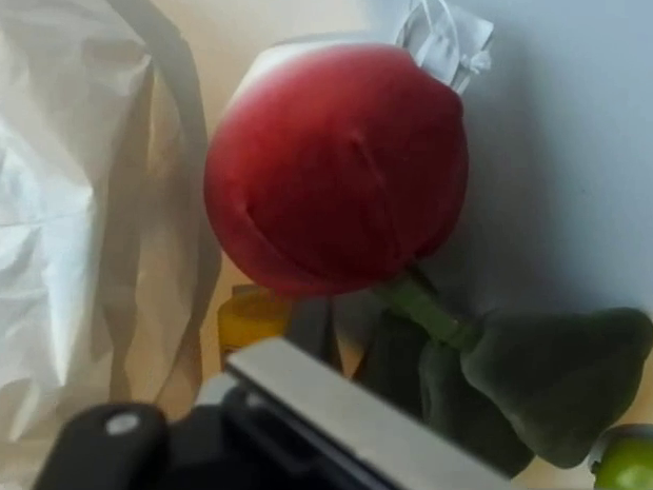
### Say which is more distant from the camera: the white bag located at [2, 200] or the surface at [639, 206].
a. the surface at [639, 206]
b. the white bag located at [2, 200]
a

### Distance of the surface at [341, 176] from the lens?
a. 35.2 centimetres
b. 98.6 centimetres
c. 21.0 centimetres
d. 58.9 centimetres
c

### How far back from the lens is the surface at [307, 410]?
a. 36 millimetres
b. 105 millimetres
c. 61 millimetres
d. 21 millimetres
b

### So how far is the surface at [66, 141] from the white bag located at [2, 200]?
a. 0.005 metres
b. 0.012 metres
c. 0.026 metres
c

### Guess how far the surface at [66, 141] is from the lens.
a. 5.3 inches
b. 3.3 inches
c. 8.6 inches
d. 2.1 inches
c

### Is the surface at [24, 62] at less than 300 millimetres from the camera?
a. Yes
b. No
a

